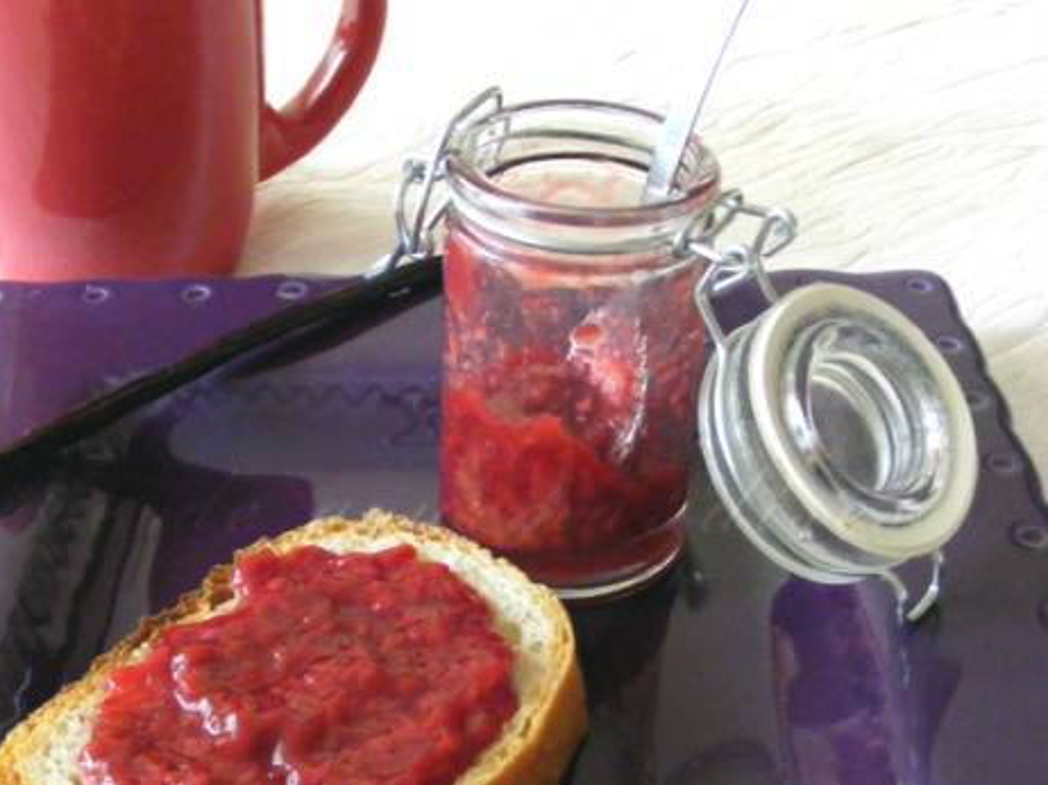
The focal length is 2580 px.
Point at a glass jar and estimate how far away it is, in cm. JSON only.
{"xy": [568, 341], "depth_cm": 51.0}
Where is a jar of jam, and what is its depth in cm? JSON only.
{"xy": [649, 370], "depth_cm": 51.2}
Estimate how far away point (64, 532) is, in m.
0.540
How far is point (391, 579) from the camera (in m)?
0.507
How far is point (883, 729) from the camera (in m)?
0.487
